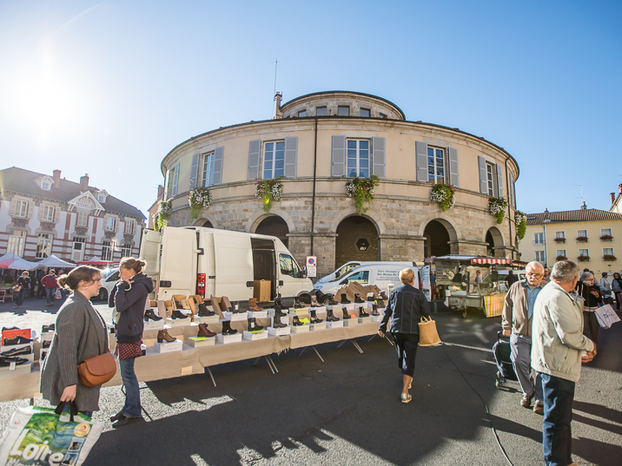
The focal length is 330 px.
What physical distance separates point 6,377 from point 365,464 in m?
3.33

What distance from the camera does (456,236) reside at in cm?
1595

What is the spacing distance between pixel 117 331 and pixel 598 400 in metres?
5.82

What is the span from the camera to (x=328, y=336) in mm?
5638

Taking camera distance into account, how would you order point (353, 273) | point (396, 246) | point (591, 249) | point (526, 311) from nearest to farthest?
point (526, 311), point (353, 273), point (396, 246), point (591, 249)

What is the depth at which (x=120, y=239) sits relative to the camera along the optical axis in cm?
3827

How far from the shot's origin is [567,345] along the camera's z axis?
256cm

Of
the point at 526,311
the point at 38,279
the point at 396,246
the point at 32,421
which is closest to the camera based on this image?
the point at 32,421

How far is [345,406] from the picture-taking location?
12.9 ft

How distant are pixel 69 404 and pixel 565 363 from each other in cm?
371

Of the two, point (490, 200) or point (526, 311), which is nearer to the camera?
point (526, 311)

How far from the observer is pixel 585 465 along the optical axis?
278cm

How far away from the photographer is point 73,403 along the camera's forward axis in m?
2.37

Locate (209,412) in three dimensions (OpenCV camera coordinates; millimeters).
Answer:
(-1136, 2018, 3711)

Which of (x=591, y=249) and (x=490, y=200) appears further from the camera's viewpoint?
(x=591, y=249)

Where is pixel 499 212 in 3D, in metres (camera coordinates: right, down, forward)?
(9.89, -1.11, 17.23)

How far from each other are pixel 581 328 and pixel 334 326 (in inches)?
147

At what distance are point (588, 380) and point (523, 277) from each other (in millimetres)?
8226

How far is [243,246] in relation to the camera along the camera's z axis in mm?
9285

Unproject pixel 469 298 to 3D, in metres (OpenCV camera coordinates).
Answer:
(5.17, 2.14, 10.68)

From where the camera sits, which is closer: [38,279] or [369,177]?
[369,177]

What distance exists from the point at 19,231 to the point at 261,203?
26.1m

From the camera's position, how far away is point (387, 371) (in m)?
5.24
